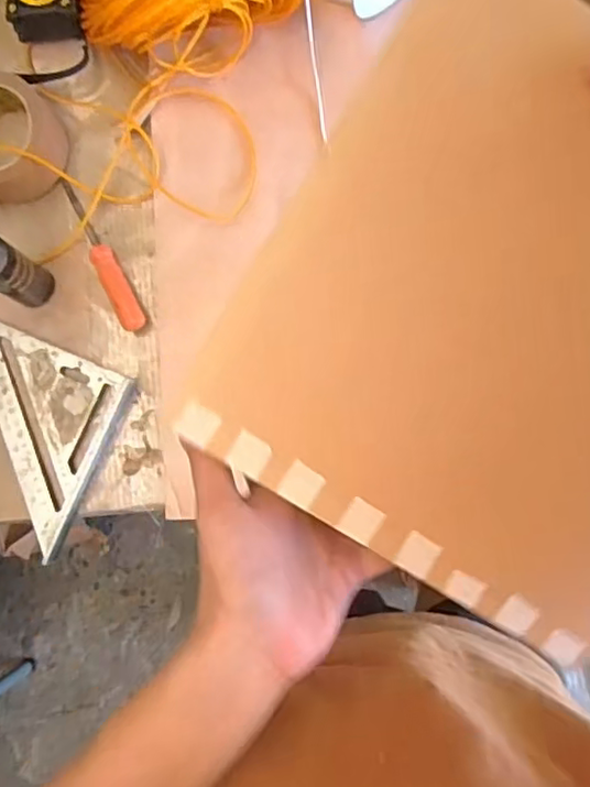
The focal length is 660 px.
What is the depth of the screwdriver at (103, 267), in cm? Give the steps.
Edge pixels: (64, 181), (140, 333)
Real size across the line of sight ≈ 16.0 cm
Apparent size = √((140 − 64)² + (333 − 181)²) = 170 px
Depth = focal length × real size / apparent size = 660 × 16.0 / 170 = 62.1 cm
